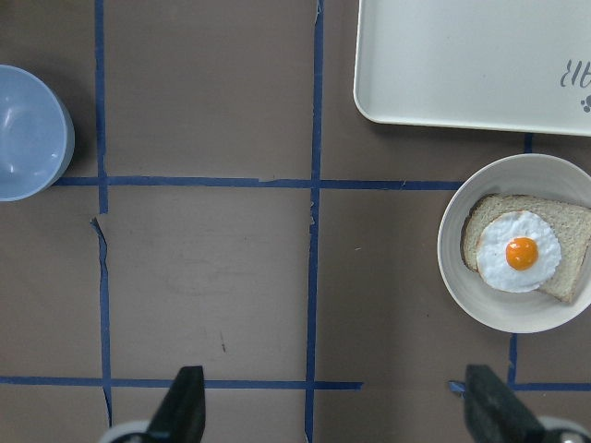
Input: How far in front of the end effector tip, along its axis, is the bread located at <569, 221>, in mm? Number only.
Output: 319
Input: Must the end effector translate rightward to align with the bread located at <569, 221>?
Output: Yes
